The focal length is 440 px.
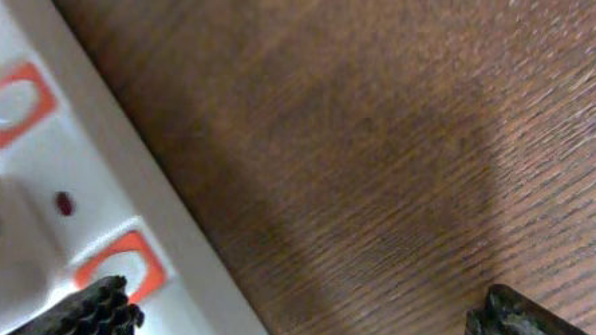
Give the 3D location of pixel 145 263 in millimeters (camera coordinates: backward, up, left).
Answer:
(-113, -24, 39)

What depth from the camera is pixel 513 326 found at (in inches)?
3.16

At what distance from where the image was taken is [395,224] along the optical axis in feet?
0.36

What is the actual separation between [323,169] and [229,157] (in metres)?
0.03

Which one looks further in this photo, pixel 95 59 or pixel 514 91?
pixel 95 59

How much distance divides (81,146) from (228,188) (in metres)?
0.04

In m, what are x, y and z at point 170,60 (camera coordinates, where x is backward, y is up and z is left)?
(-0.129, 0.032, 0.038)

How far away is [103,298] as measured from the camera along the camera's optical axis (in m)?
0.09

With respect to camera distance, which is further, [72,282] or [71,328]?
[72,282]

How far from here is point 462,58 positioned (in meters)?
0.10

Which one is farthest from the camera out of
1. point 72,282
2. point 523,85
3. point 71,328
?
point 72,282

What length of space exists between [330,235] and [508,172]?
48mm

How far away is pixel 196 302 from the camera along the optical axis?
0.370 ft

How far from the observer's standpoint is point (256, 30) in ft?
0.39

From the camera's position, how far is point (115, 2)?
0.13 meters

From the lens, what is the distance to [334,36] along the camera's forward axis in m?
0.11

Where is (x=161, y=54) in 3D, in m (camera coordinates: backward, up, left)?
(-0.130, 0.034, 0.041)

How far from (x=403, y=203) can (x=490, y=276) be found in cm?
2.7

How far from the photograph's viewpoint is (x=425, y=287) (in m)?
0.11

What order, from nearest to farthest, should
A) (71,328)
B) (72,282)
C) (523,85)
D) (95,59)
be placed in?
(71,328), (523,85), (72,282), (95,59)

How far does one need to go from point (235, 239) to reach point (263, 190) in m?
0.02

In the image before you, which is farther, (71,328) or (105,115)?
(105,115)

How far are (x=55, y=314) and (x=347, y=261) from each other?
69 millimetres
